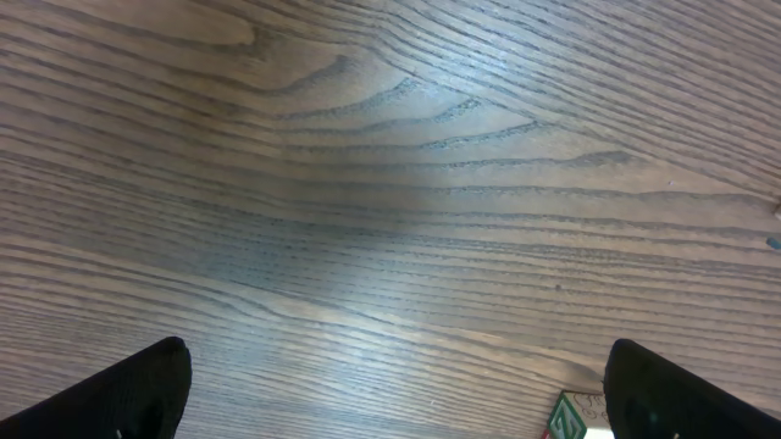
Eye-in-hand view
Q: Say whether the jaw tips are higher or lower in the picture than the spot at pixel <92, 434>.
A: higher
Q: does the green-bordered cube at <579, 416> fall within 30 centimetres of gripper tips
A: yes
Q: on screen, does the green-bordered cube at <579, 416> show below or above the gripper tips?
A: below
